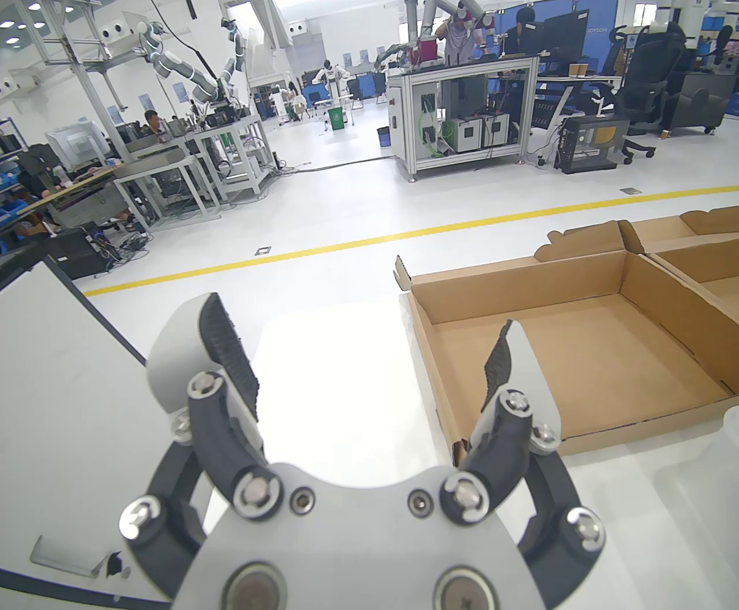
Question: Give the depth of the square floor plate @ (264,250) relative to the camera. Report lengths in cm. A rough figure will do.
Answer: ~227 centimetres

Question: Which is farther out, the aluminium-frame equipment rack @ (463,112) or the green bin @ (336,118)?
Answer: the green bin

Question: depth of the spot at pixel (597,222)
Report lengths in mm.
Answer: ~1848 millimetres

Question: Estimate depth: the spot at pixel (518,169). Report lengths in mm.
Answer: ~2721 millimetres

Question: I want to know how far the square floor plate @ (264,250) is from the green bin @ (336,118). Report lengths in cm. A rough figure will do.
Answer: ~549 centimetres

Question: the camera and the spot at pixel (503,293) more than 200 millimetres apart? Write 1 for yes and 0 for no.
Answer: 1

